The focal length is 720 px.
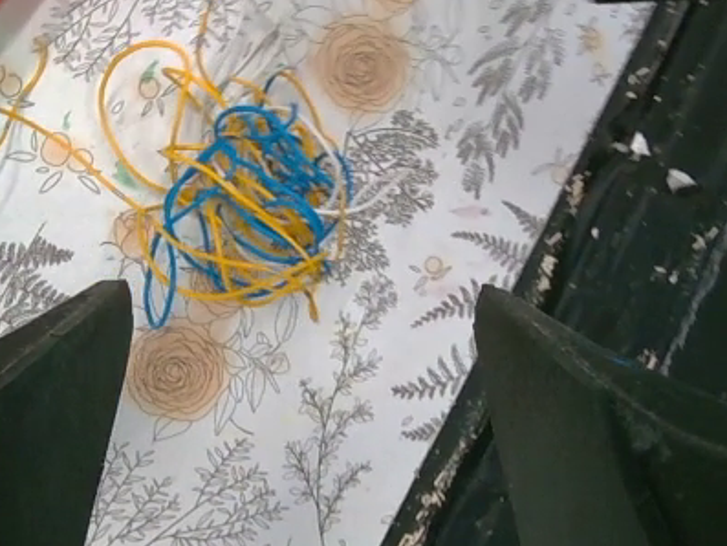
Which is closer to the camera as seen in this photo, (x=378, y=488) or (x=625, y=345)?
(x=378, y=488)

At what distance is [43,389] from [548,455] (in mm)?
75

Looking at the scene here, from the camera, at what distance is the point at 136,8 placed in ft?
0.886

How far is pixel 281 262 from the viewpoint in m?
0.294

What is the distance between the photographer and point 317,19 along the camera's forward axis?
29.2 cm

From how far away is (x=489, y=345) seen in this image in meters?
0.144

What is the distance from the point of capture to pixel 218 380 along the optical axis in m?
0.292

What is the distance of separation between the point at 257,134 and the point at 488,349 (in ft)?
0.543

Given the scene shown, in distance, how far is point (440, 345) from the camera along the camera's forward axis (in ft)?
1.047

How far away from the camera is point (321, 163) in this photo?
0.296 m

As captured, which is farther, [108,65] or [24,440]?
[108,65]

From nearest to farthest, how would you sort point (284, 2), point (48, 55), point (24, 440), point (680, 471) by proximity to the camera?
point (680, 471) → point (24, 440) → point (48, 55) → point (284, 2)

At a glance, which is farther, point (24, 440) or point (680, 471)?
point (24, 440)

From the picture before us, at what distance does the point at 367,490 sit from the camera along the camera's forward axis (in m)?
0.315

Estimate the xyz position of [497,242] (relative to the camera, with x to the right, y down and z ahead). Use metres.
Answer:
(0.059, -0.014, 0.323)

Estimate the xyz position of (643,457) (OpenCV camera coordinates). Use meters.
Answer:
(0.030, 0.020, 0.082)

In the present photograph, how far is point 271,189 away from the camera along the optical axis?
11.08 inches

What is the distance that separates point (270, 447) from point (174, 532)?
50 millimetres

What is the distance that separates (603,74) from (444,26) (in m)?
0.081

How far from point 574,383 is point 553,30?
0.262 metres

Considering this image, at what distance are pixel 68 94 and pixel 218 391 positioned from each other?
0.132 m

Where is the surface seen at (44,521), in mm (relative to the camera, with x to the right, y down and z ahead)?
(-47, 36, 105)

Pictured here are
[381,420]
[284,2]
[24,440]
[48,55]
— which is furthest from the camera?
[381,420]
